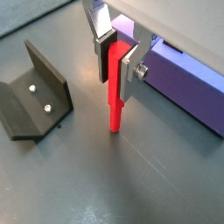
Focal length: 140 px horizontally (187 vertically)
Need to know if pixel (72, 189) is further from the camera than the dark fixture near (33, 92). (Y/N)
N.
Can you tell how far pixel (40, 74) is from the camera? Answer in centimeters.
25.3 cm, roughly.
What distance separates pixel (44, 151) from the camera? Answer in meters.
Around 0.192 m.
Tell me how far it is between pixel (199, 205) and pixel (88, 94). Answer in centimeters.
That's roughly 19.4 cm.
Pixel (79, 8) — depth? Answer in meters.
I'd say 0.400 m.
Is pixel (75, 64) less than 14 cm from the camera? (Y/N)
N.
